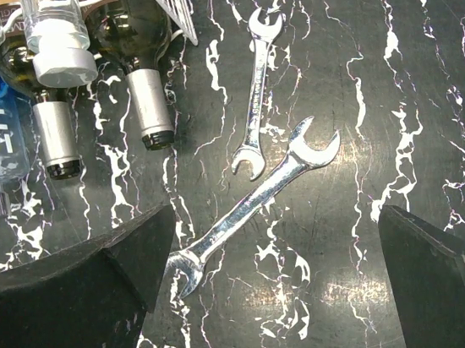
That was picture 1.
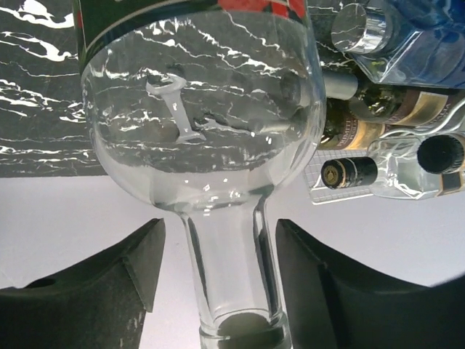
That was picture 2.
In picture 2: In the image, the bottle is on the right.
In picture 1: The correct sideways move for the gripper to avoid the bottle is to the right.
